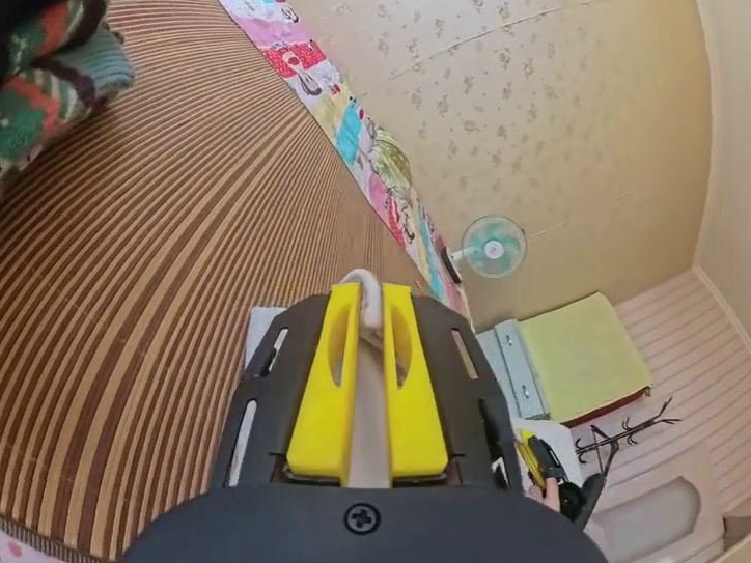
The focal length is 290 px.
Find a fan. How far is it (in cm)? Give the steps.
Pixel: (494, 245)
Edge pixels: (464, 232), (518, 266)
Size in pixels = √((518 - 464)² + (266 - 232)²) = 64 px
Real size ≈ 36.6 cm
Distance = focal length × real size / size in pixels = 290 × 36.6 / 64 = 165.8 cm
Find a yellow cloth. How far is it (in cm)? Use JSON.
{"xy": [584, 359], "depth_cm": 198.6}
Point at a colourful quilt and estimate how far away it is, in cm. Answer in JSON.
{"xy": [380, 168], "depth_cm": 115.4}
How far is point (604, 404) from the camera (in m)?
1.71
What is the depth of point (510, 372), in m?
2.15
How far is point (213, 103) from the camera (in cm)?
34.3
